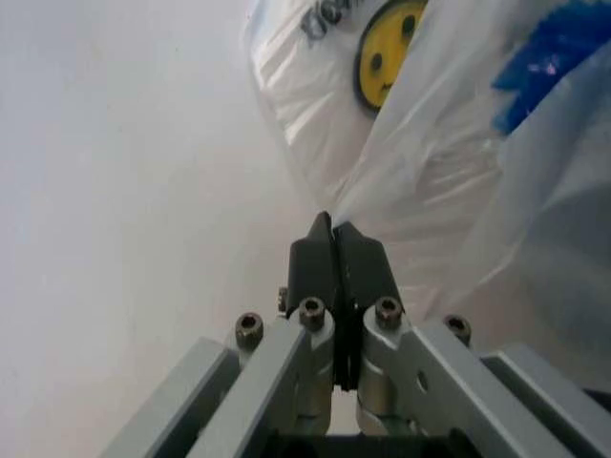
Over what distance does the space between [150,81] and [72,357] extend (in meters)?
0.318

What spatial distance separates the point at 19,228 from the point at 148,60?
0.761 ft

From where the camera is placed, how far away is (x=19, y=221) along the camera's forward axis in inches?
15.34

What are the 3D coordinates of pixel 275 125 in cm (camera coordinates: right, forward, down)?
(-3.6, 40.4, -10.5)

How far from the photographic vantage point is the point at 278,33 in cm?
35.6

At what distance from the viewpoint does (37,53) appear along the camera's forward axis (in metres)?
0.350

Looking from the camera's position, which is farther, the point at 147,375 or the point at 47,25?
the point at 147,375

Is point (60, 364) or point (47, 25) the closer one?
point (47, 25)

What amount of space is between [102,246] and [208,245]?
0.452 feet

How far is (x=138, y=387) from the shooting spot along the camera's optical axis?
474 mm

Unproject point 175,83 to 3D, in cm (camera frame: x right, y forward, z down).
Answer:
(-15.6, 37.7, -13.7)

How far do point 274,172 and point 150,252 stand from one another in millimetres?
189

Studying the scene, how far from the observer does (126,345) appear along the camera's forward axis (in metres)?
0.453

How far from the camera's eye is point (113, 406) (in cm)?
47.5

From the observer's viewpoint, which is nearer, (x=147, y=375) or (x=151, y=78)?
(x=151, y=78)

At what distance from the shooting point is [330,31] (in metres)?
0.357

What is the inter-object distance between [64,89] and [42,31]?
47mm

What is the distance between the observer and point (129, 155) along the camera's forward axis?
15.34 inches

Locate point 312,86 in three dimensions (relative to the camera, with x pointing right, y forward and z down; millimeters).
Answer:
(11, 367, -130)

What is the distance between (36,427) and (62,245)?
23.0 cm

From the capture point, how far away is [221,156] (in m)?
0.406
